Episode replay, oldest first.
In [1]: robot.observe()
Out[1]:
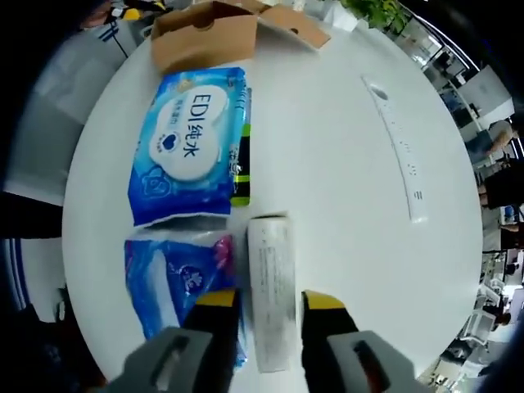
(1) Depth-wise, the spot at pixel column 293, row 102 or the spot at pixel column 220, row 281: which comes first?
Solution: spot at pixel column 220, row 281
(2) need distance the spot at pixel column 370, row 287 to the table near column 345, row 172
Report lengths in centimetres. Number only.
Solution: 13.9
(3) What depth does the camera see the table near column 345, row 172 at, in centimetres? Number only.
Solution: 18.3
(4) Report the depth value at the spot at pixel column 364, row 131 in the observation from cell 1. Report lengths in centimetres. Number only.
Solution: 20.0
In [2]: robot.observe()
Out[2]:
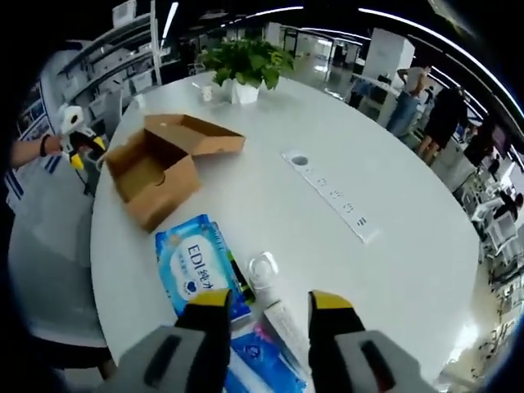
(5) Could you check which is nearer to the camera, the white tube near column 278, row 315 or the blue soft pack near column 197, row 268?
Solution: white tube
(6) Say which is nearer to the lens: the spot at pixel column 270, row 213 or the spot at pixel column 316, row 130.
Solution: spot at pixel column 270, row 213
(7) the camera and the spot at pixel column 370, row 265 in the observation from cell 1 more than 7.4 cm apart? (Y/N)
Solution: Y
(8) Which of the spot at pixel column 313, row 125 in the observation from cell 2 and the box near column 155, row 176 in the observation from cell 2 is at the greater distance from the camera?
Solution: spot at pixel column 313, row 125 in the observation from cell 2
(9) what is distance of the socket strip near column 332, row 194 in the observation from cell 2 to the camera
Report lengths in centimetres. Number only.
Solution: 36.4
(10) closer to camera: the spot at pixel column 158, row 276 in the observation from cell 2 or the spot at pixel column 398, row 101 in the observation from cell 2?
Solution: spot at pixel column 158, row 276 in the observation from cell 2
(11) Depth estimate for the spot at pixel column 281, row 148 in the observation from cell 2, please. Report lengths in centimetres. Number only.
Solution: 44.8
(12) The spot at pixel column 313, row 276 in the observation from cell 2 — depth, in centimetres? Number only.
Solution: 26.3
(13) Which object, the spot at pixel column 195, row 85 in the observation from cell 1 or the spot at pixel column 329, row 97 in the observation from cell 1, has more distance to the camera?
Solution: spot at pixel column 329, row 97 in the observation from cell 1
